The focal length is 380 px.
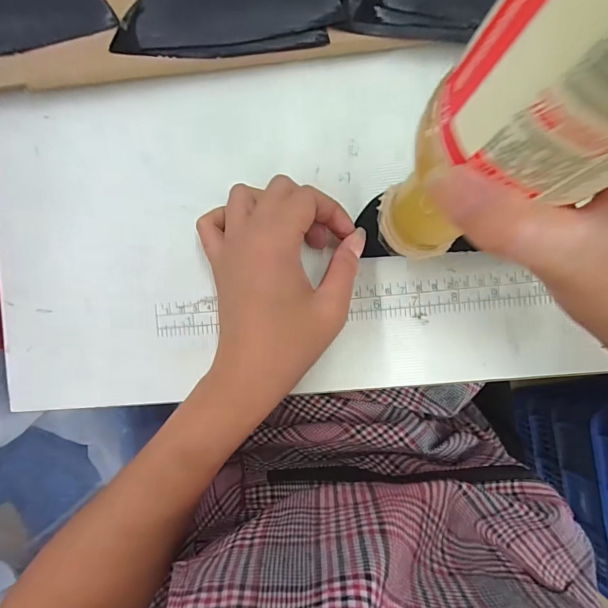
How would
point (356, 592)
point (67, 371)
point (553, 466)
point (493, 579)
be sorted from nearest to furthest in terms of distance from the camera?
point (356, 592) < point (493, 579) < point (67, 371) < point (553, 466)

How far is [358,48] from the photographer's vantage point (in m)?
0.264

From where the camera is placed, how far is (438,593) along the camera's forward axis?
0.654ft

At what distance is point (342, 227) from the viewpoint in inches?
9.59

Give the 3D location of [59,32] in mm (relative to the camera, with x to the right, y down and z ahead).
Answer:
(-160, -173, 262)

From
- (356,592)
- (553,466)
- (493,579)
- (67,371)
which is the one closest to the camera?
(356,592)

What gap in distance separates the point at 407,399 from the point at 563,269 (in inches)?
8.34

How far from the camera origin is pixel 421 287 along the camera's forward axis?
0.842ft

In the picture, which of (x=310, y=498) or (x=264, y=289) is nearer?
(x=264, y=289)

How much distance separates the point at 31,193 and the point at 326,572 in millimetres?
308

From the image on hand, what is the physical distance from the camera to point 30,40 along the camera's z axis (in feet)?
0.852

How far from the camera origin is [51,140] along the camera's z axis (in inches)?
10.68

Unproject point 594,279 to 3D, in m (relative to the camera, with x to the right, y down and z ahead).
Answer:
(0.096, -0.007, 0.134)

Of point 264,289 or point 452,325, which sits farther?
point 452,325

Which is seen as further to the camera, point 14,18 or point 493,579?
point 14,18

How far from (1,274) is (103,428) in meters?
0.217

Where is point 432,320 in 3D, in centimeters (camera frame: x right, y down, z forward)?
(8.4, 1.4, 25.5)

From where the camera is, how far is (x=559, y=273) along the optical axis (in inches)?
5.29

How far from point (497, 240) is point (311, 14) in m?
0.214

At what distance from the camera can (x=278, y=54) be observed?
26.4 centimetres

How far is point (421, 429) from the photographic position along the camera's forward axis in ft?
1.019

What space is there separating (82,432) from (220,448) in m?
0.297

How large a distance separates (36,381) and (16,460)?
2.073 ft
